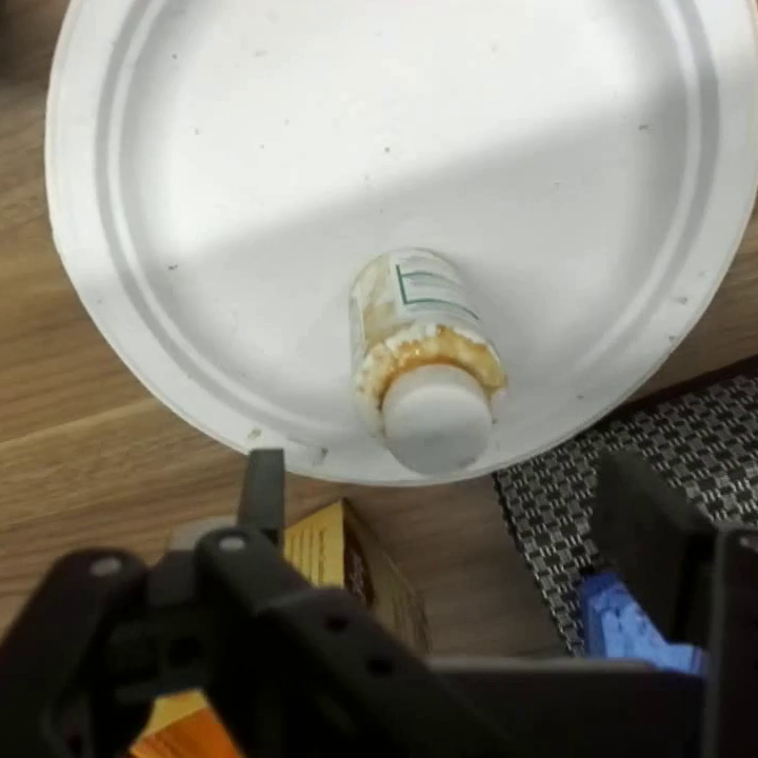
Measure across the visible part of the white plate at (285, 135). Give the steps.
True size ~ 21.7 cm
Opposite edges: (56, 242), (739, 242)
Size in the image = 739 - 56 = 683 px
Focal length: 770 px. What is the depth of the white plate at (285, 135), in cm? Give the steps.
Distance = focal length * true size / size in the image = 770 * 21.7 / 683 = 24.5 cm
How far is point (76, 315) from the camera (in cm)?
28.6
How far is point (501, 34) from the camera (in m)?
0.235
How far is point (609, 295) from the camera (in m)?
0.262
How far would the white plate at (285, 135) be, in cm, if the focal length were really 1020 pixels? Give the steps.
Distance = focal length * true size / size in the image = 1020 * 21.7 / 683 = 32.4 cm
